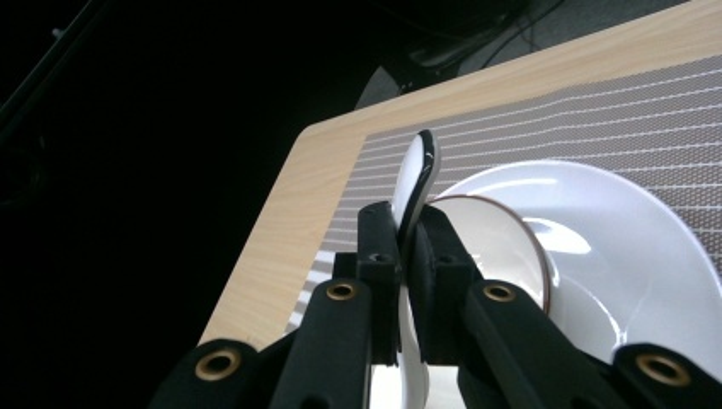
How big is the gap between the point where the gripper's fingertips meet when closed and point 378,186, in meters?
0.27

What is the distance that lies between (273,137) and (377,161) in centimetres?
85.4

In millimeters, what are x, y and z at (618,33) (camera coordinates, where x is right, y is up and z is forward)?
(189, 125, 266)

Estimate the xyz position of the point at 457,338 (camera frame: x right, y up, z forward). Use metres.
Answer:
(0.020, -0.028, 0.077)

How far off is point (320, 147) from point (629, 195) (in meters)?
0.39

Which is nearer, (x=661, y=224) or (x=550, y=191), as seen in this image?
(x=661, y=224)

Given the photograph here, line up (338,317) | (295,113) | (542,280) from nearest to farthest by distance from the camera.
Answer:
1. (338,317)
2. (542,280)
3. (295,113)

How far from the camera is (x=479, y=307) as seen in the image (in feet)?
0.22

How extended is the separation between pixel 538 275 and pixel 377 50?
4.733 feet

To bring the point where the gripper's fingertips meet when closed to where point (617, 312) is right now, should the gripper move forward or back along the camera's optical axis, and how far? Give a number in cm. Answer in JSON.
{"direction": "forward", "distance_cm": 7.3}

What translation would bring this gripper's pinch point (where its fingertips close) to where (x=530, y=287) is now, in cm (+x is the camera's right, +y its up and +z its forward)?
(6.5, -2.7, 4.6)

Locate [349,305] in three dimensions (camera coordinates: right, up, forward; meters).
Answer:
(-0.002, -0.018, 0.068)

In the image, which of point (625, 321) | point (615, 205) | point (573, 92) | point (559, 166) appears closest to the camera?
point (625, 321)

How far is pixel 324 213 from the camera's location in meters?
0.43

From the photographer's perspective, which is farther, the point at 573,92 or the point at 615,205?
the point at 573,92

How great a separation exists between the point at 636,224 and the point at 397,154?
0.23 m

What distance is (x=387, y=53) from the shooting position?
1.45m

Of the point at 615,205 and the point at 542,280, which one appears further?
the point at 615,205

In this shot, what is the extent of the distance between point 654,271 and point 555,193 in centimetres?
6.8

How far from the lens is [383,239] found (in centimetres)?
8.9

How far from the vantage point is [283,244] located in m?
0.46

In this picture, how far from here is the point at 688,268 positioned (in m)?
0.17

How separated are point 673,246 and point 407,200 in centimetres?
16.2

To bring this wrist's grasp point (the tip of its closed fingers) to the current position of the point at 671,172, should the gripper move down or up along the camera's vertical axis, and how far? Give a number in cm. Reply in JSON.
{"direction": "up", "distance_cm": 2.6}

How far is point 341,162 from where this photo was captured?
0.46 meters

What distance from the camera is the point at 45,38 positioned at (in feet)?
2.68

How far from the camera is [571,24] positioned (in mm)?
1073
